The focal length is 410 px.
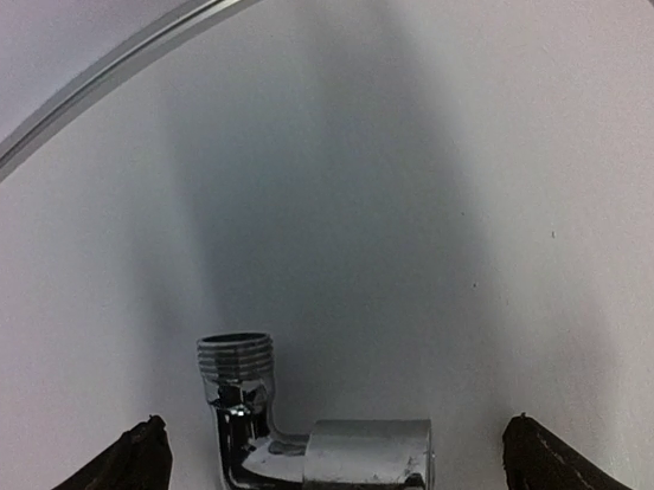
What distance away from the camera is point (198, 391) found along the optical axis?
0.119 metres

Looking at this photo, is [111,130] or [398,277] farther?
[111,130]

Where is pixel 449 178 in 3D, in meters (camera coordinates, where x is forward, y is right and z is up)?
(0.113, 0.035, 0.019)

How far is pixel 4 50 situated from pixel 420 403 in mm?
235

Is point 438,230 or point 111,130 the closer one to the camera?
point 438,230

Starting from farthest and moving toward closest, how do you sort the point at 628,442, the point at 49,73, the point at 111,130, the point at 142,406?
the point at 49,73 → the point at 111,130 → the point at 142,406 → the point at 628,442

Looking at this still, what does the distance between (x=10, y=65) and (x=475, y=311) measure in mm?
235

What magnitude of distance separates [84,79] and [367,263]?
0.569 feet

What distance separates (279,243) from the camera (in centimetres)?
12.1

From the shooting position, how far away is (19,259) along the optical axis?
14.9cm

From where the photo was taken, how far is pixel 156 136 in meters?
0.139

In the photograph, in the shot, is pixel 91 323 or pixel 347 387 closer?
pixel 347 387

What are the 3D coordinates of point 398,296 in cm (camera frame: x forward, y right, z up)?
(11.1, 2.0, -1.4)

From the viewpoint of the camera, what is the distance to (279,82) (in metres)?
0.131

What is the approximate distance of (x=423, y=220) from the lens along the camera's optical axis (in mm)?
112

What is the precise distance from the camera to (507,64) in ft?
0.373

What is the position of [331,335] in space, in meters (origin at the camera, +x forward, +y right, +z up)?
(0.113, 0.001, -0.026)

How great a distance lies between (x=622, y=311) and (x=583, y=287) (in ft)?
0.049

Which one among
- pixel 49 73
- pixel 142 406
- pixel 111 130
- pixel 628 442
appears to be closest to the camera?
pixel 628 442

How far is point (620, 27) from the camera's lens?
106 mm

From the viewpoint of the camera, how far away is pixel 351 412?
0.108 meters

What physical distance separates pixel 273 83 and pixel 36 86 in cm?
14.9

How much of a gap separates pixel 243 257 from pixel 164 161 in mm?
49
